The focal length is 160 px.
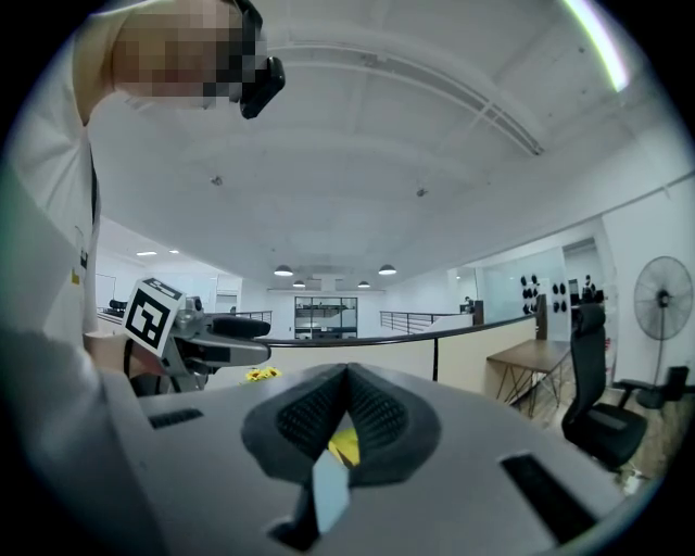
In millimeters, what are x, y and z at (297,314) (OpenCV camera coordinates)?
(-2368, 1608, 7177)

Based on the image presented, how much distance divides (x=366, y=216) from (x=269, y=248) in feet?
10.972

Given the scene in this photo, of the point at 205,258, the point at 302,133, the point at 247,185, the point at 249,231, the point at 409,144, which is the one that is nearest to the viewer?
the point at 302,133

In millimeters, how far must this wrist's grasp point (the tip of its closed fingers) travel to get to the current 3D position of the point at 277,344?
1002

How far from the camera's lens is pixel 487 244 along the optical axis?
2666 millimetres

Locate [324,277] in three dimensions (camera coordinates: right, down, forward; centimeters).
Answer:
(-108.2, -7.3, 706.1)

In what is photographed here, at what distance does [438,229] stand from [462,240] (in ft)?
2.888

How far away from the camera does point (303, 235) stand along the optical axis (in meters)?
4.726

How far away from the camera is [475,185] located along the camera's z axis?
2.710 meters

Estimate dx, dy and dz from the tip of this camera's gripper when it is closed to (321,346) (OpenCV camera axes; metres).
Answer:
(-0.163, 0.374, 0.871)

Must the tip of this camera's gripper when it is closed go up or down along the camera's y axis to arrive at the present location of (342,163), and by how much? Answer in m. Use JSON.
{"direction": "up", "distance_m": 2.069}

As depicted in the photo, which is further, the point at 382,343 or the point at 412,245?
the point at 412,245

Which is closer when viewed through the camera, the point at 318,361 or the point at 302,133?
the point at 318,361

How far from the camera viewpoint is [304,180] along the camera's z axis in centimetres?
282.6

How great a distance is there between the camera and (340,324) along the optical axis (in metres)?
7.421

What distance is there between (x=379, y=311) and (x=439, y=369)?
270.74 inches

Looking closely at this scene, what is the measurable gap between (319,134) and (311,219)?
7.480 feet

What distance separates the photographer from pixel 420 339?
1.098 meters

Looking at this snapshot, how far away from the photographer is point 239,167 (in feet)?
7.409

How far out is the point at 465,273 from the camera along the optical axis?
4794 mm

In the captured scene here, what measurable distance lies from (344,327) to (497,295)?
241.54 inches

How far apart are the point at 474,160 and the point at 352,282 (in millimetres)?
6430

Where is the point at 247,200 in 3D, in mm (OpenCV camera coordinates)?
(-2244, -1738, 3060)

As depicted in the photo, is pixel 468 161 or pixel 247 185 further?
pixel 247 185

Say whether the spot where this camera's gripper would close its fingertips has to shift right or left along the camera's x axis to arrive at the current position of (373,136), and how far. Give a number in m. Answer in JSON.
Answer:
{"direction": "right", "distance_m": 0.368}

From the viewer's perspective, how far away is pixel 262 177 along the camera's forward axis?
2586 millimetres

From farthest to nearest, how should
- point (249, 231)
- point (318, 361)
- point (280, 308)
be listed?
point (280, 308), point (249, 231), point (318, 361)
